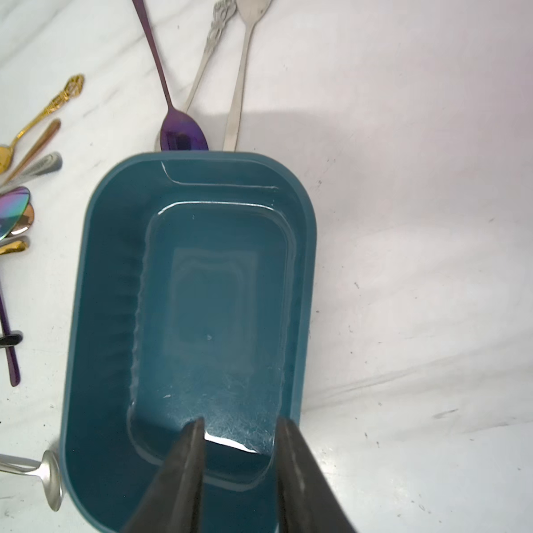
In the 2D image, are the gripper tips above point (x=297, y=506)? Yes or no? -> yes
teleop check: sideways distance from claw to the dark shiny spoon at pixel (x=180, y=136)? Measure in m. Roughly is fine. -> left 0.05 metres
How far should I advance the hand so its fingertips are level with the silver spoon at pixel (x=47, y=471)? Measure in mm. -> 117 millimetres
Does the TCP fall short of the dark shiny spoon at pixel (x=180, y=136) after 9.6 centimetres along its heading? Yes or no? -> yes
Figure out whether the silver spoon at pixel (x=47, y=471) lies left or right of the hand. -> left
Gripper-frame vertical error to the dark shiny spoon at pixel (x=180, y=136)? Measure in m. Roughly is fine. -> up 0.07 metres
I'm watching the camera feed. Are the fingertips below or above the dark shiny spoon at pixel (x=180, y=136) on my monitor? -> below
